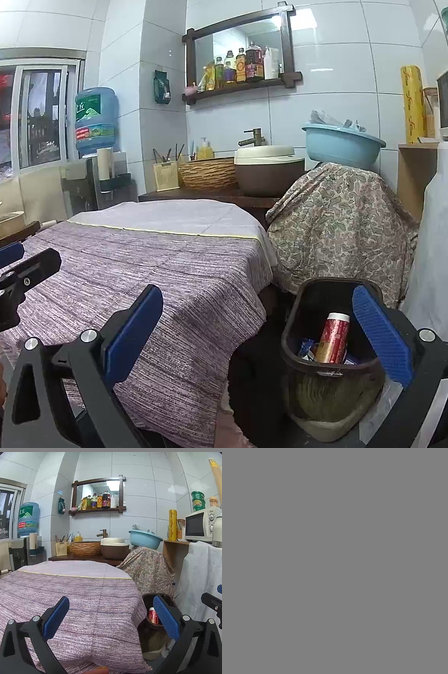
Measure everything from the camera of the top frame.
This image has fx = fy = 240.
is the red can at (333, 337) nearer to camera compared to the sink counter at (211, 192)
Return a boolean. true
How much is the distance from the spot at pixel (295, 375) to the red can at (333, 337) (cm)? about 18.5 centimeters
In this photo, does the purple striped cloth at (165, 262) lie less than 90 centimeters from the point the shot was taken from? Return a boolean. true
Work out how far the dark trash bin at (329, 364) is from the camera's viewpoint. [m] about 0.322 meters
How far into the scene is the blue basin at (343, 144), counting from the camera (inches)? about 28.2 inches
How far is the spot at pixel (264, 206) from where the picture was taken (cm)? about 85.6 centimeters
